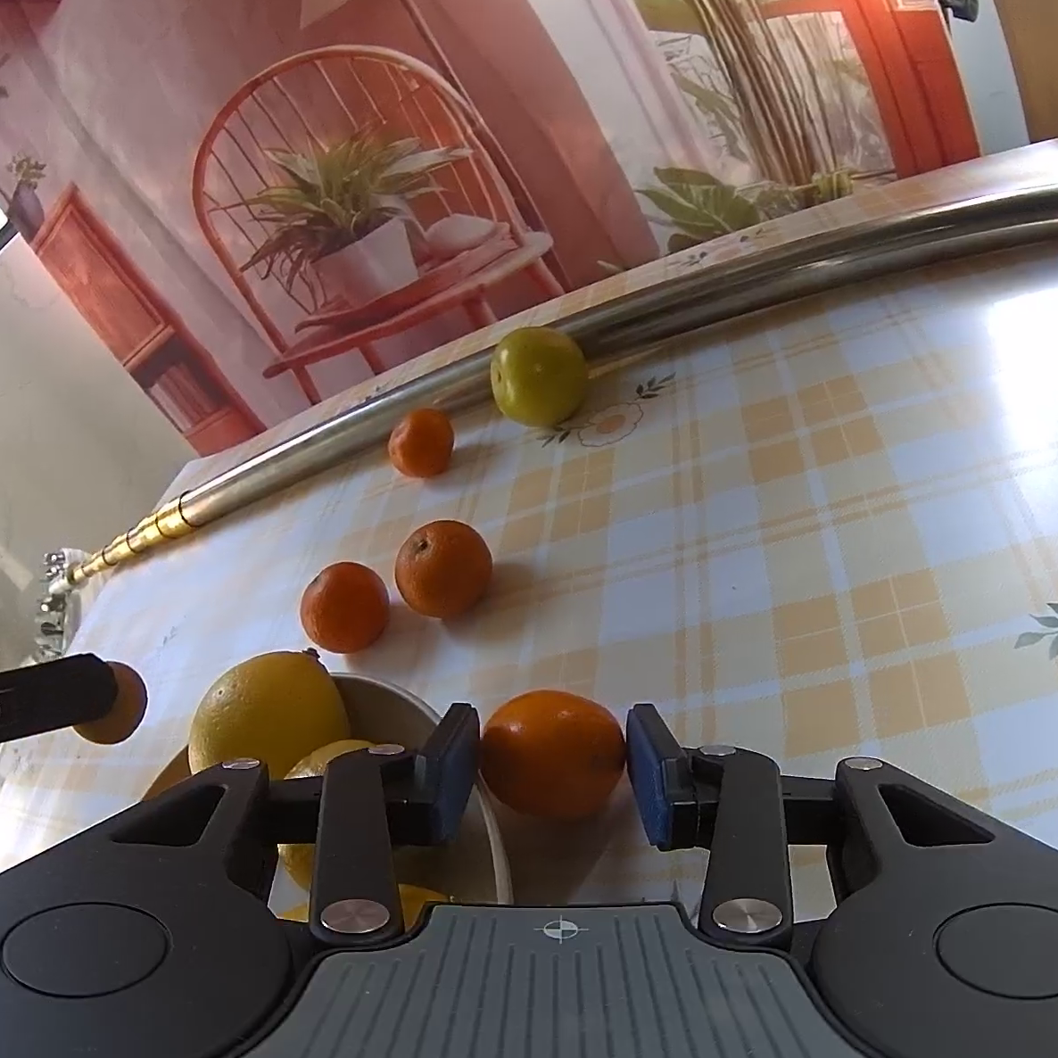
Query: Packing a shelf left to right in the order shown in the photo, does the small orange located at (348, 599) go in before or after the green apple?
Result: before
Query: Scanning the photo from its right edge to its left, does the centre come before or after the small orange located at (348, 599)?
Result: before
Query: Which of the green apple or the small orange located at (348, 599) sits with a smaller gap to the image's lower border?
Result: the small orange
